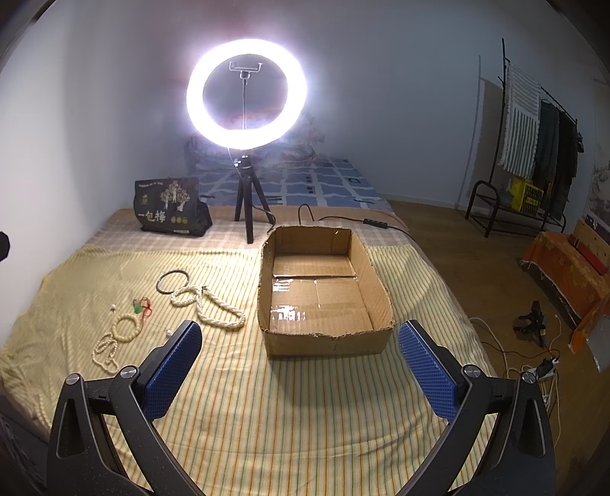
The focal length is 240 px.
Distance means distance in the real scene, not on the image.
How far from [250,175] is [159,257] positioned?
0.940 ft

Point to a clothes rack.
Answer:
(534,134)

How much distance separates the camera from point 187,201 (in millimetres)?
523

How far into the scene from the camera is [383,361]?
28.4 cm

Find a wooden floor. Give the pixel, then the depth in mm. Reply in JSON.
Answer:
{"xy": [458, 248], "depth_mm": 1246}

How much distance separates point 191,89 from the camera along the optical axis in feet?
1.242

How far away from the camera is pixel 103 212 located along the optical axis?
23.09 inches

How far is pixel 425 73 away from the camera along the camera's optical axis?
4.045ft

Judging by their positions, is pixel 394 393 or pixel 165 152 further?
pixel 165 152

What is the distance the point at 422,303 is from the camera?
14.74 inches

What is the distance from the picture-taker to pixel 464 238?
135.8cm

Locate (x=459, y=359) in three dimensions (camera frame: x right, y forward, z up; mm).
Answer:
(248, 275, -165)

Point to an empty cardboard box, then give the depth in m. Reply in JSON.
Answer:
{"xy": [324, 290], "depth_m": 0.401}

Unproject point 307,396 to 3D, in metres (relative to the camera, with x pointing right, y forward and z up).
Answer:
(0.009, 0.244, -0.171)

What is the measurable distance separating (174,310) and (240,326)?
12.3 centimetres

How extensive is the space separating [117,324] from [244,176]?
0.417 m

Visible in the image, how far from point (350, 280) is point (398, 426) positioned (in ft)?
0.891

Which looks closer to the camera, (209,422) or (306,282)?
(209,422)

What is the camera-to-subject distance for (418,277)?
0.436 metres

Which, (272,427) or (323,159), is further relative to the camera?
(323,159)
